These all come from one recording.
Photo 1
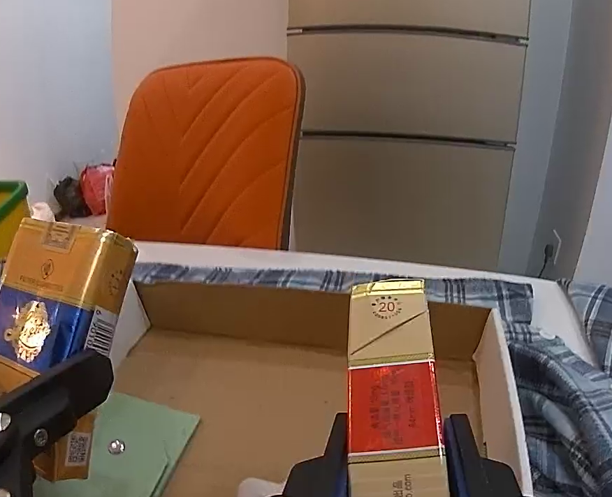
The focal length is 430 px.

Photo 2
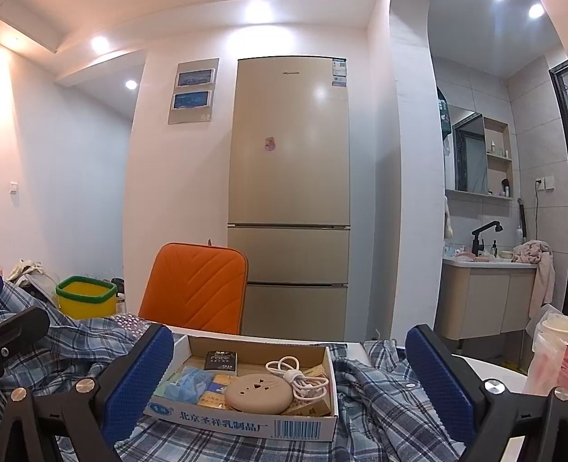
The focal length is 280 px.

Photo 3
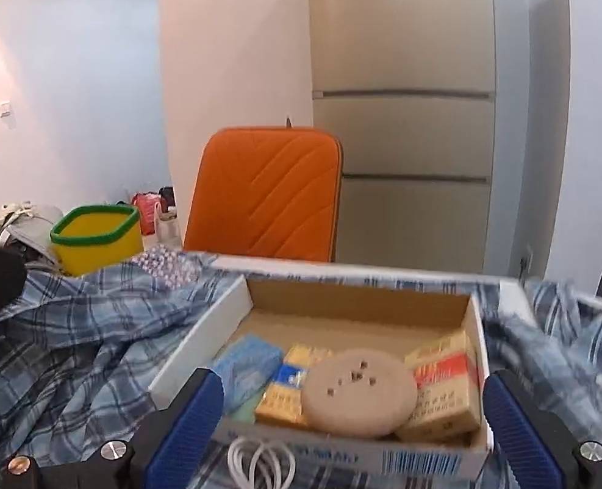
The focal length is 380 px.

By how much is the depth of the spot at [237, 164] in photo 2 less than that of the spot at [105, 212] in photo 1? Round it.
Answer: 146 cm
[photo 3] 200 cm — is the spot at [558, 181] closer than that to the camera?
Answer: Yes
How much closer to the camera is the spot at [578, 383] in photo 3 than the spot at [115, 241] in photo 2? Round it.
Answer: 288 cm
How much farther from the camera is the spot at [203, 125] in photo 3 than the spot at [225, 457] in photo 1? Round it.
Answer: 152 cm
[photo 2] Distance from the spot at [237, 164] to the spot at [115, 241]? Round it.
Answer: 274 cm
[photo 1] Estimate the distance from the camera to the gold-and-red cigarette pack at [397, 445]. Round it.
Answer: 9 cm
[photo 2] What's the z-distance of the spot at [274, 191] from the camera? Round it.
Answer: 118 cm
